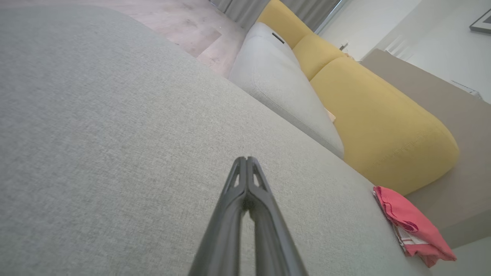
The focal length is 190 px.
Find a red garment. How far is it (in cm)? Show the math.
Location: (403, 214)
Edge pixels: (385, 187), (435, 262)
Apparent span = sqrt((435 - 385)**2 + (262 - 187)**2) = 90 px
True span ~ 22.4 cm
Distance from the camera = focal length * true span / apparent span = 190 * 22.4 / 90 = 47.3 cm
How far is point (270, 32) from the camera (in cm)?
194.1
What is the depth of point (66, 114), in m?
0.162
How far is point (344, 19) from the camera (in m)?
2.476
